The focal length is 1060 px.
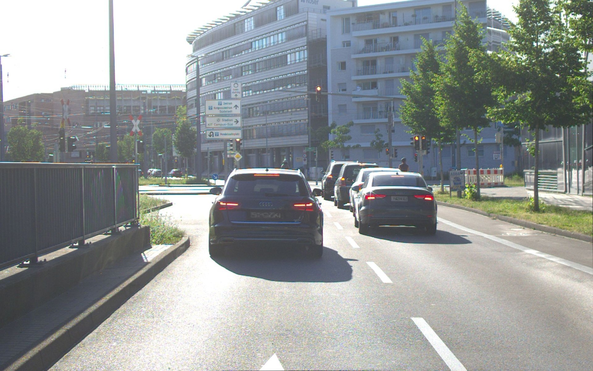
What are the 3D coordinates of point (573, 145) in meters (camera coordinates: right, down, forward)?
(11.70, -1.52, 44.44)

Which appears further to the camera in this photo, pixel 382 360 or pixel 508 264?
pixel 508 264

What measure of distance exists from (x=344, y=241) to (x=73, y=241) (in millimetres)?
9950

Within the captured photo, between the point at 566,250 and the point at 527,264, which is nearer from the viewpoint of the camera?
the point at 527,264

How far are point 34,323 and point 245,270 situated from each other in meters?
6.05

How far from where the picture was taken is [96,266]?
1250 cm

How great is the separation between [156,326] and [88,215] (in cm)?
313

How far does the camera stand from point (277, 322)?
1030 cm

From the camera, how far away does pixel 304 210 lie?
52.7 feet

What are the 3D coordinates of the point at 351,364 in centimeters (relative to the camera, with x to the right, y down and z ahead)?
(45, 143, 835)

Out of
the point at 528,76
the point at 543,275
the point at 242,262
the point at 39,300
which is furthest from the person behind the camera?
the point at 528,76

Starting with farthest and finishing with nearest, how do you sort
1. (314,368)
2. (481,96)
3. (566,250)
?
1. (481,96)
2. (566,250)
3. (314,368)

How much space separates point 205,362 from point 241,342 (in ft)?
3.32

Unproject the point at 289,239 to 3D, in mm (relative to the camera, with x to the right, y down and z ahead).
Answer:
(-77, 856, 15905)

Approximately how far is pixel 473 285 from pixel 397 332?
13.5 feet

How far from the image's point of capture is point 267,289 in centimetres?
1305

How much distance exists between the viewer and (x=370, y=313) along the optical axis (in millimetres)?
11056

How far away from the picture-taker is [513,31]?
30.6m

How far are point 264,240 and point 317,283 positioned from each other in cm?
243

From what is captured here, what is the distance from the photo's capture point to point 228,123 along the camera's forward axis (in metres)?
57.9

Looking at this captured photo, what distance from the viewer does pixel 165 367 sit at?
8.07 m

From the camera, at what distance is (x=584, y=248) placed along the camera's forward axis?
20243 millimetres
